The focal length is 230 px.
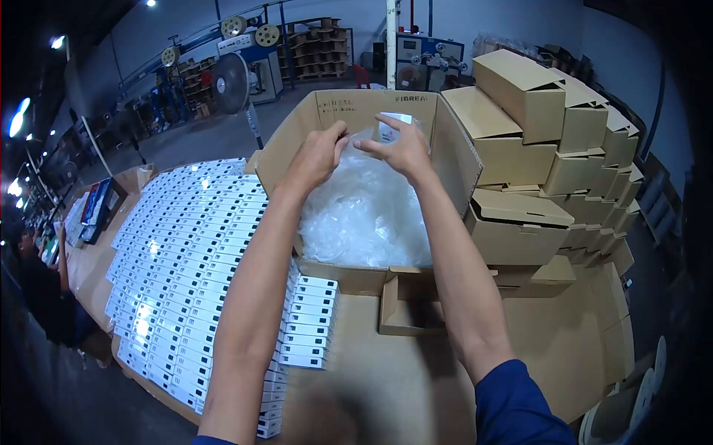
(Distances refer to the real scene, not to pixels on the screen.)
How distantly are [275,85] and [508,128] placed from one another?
15.388 feet

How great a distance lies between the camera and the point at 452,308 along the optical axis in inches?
10.33

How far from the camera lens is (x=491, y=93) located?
0.32 metres

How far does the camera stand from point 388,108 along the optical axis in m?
0.47

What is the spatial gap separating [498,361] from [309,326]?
346 mm

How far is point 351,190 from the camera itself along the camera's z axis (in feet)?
1.72

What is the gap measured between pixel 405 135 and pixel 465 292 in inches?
9.54

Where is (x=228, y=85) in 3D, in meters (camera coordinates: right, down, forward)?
(-0.773, -0.872, 1.099)

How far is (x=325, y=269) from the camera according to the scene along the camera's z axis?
499 millimetres

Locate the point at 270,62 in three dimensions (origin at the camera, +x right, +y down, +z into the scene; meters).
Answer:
(-1.492, -2.971, 3.265)

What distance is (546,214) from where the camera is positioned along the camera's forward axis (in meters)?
0.26

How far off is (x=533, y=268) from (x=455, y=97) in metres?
0.41

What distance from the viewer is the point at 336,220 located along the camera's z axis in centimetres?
45.4

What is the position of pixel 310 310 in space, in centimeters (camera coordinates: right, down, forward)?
(-8.4, 18.1, 44.2)

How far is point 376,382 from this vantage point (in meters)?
0.41

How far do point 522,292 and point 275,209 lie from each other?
0.59 m

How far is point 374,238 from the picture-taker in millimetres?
489

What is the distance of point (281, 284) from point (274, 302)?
0.090ft
